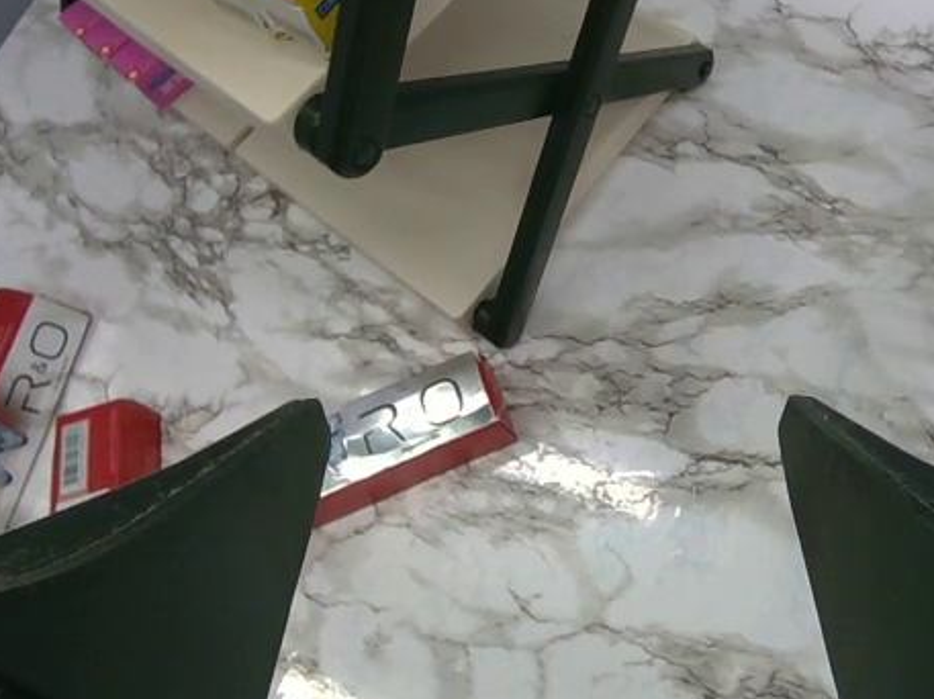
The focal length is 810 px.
Query: Horizontally speaking, is the box at x=107, y=444 right of the tool tip?
Result: no
Query: Guess how far the box at x=107, y=444 is from the lens.
Result: 486 millimeters
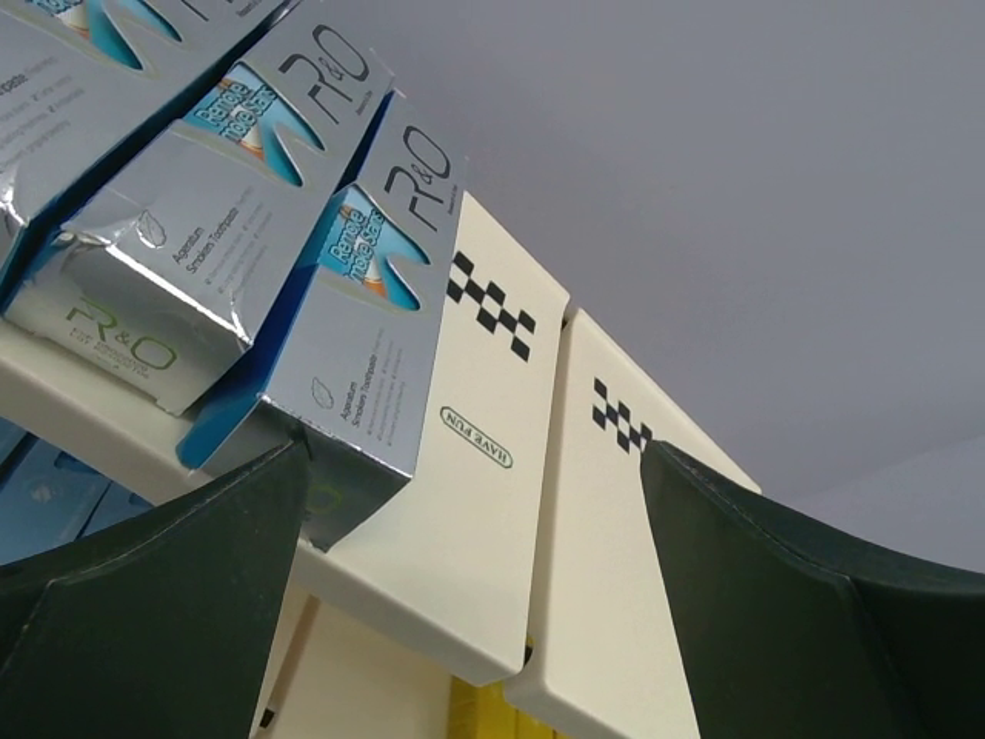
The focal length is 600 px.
Query: Horizontally speaking, is the teal box at x=50, y=496 right of the tool tip?
Result: no
Query: Guess how far the teal box at x=50, y=496 is from the lens.
Result: 282 millimeters
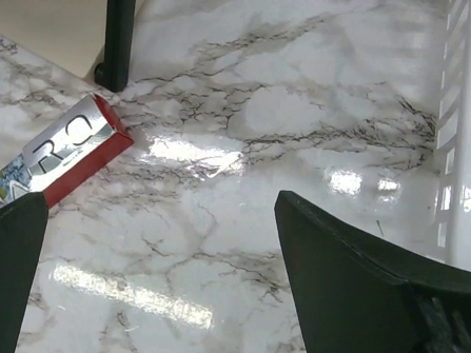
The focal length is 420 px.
Query: Horizontally speaking, is the box at x=90, y=136 right of the tool tip?
Result: no
Query: Guess how far the box at x=90, y=136 is from the lens.
Result: 359 millimeters
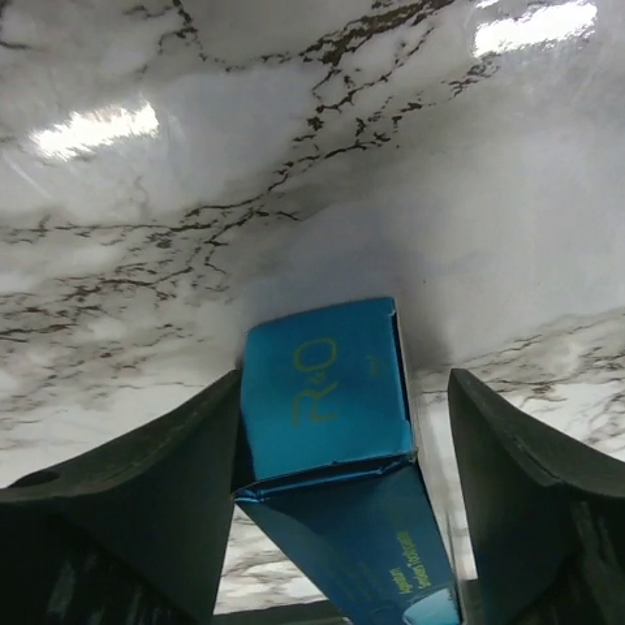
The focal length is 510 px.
Query: Guess how far the box at x=332, y=487 is from the lens.
Result: 110 millimeters
